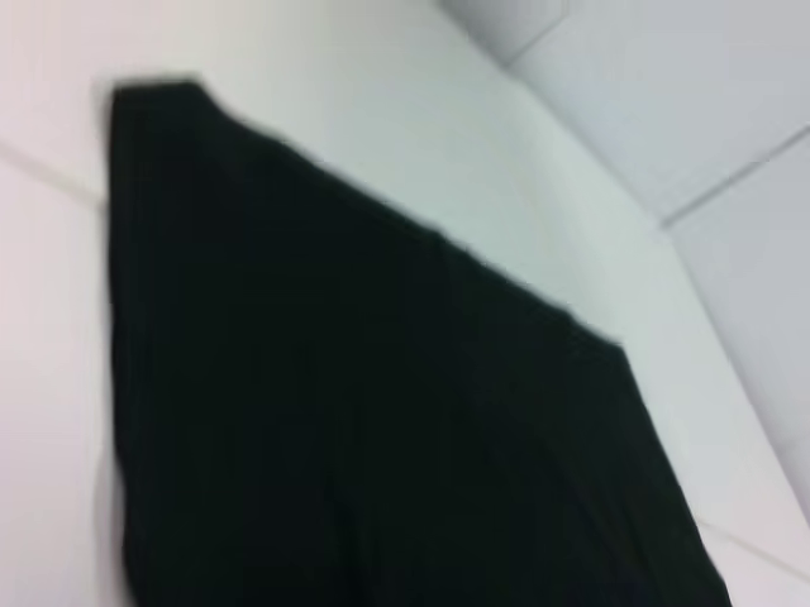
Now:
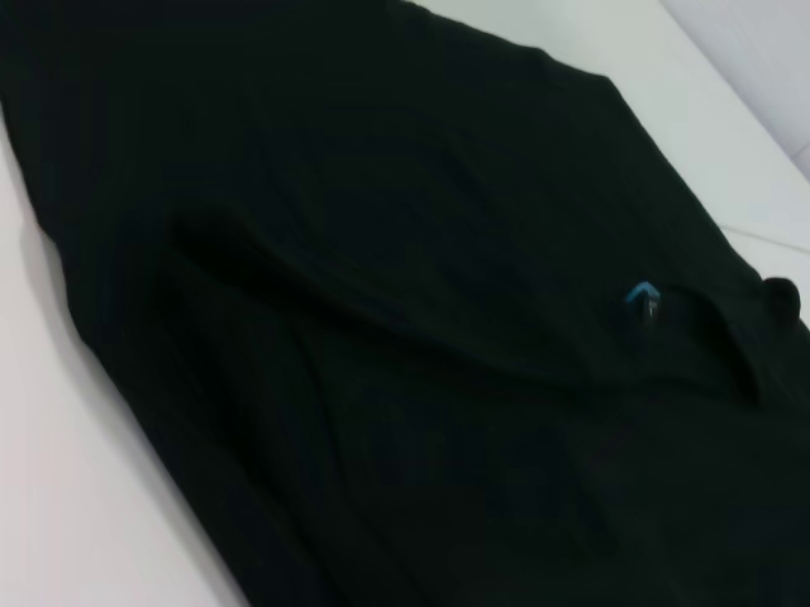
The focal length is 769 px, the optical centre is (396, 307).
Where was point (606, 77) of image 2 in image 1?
[621, 348]
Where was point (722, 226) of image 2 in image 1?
[698, 516]
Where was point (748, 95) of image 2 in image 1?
[746, 380]
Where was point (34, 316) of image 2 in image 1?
[83, 526]
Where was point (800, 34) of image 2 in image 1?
[805, 341]
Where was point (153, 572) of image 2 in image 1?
out of view
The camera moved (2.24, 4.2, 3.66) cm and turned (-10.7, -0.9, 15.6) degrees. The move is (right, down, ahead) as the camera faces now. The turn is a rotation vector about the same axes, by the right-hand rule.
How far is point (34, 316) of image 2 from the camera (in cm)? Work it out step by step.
In image 1: (83, 526)
Lens distortion: small
With the camera's turn undone = (83, 526) rotated by (10.7, 0.9, -15.6) degrees = (158, 448)
Disparity in y = 448 - 316 = 132 px
Pixels from centre = 448 - 307 = 141 px
Depth = (focal length * move down - pixels from centre * move ahead) / disparity = (769 * 4.2 - 141 * 3.66) / 132 = (3229.8 - 516.06) / 132 = 2713.74 / 132 = 20.6 cm
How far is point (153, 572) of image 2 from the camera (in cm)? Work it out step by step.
In image 1: out of view, so can't triangulate
Estimated depth: about 18.8 cm
